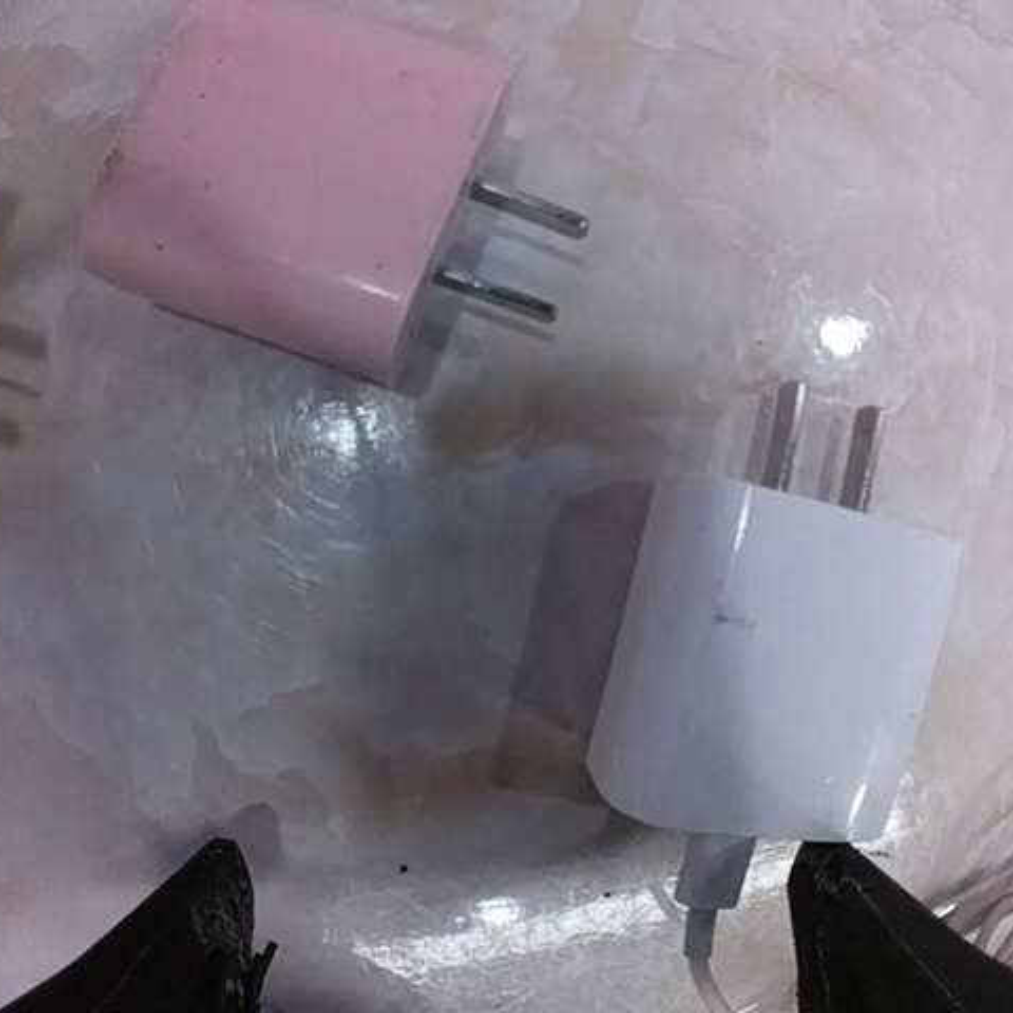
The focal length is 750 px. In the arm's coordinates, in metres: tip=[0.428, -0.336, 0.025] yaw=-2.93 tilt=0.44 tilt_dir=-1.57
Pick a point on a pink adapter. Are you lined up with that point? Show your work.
Pink adapter: at (290, 178)
Going straight down, the gripper lands at: (510, 834)
Gap right in the picture: about -0.025 m
Gap up in the picture: about 0.087 m
Picture right, in the arm's axes = (cos(yaw), sin(yaw)) = (cos(-2.93), sin(-2.93)) = (-0.978, -0.210)
Picture up, in the arm's axes = (-sin(yaw), cos(yaw)) = (0.210, -0.978)
Move = gap right * picture right + gap up * picture up = -0.025 * (-0.978, -0.210) + 0.087 * (0.210, -0.978) = (0.043, -0.080) m
Target = tip + move = (0.428, -0.336) + (0.043, -0.080) = (0.471, -0.416) m
Length of the move = sqrt(0.043^2 + (-0.080)^2) = 0.091 m
Lined up (within 0.02 m)? 0.091 >= 0.02, so no
